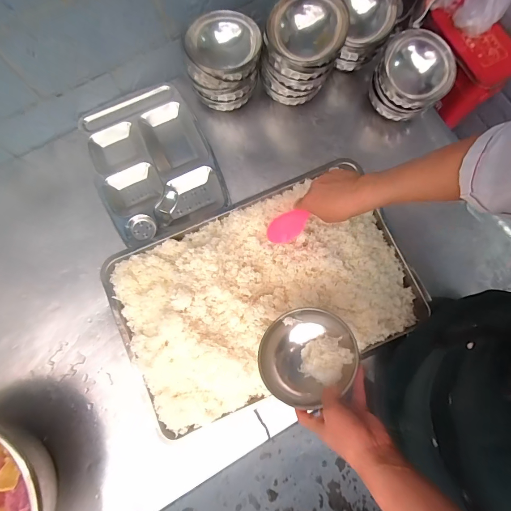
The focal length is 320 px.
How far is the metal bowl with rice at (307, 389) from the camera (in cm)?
50.1
